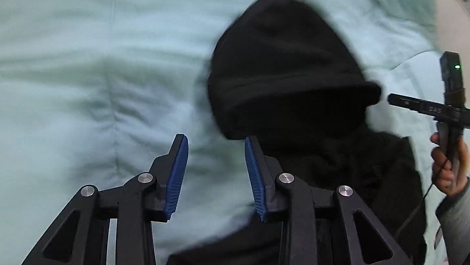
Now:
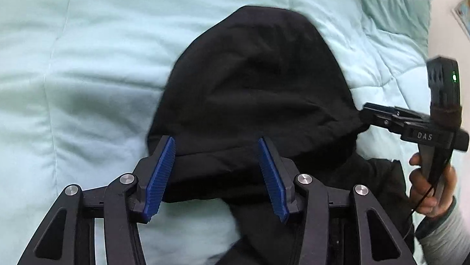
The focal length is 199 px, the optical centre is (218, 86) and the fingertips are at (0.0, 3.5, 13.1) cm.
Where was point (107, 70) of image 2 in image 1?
[160, 47]
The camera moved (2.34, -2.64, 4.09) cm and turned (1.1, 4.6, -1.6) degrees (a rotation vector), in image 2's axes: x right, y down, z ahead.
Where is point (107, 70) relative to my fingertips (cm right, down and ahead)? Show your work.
In image 1: (160, 47)
Lens distortion: too large to triangulate
Depth by eye ≈ 16.8 cm
Right of the camera ≈ -10.7 cm
Down from the camera ≈ -1.5 cm
From the fingertips = (right, down, depth) − fingertips = (-10.7, -1.5, 16.8) − (0.0, 3.5, 13.1) = (-10.7, -5.0, 3.7) cm
Between the fingers? no
